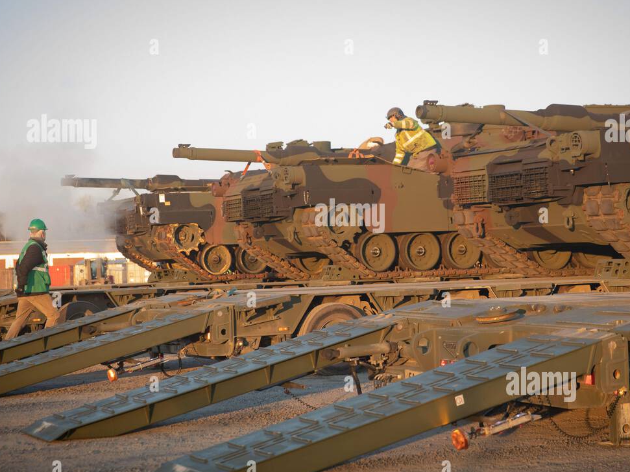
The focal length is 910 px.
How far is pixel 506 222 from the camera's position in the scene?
1598cm

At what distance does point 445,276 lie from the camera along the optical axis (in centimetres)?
1722

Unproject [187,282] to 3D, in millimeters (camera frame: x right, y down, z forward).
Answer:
(-3192, 1161, 22954)

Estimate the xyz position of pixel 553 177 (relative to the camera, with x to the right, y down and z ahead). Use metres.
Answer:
(3.71, -0.91, 14.07)

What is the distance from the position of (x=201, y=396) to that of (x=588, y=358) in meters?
3.30

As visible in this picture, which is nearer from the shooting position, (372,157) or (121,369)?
(121,369)

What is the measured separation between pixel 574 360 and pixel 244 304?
5.51 m

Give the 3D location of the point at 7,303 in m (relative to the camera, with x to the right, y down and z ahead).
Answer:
(-5.27, 1.15, 15.86)

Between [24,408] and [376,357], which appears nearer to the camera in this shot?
[376,357]

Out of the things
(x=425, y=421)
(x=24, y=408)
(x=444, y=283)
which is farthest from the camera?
(x=444, y=283)

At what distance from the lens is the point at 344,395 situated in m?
10.4

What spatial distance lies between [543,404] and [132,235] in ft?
69.4

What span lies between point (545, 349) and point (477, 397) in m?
0.79

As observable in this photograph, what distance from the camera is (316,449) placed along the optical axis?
223 inches

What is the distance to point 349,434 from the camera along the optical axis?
5.74 m

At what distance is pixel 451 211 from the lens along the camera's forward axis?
58.2ft

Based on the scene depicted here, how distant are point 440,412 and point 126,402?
10.8 ft

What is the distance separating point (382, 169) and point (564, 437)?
1083 cm

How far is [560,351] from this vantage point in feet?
21.1

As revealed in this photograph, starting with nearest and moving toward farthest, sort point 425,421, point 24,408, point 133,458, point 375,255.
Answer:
point 425,421, point 133,458, point 24,408, point 375,255

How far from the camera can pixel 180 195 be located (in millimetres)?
24575

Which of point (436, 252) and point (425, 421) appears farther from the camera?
point (436, 252)

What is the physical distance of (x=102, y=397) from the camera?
10950mm
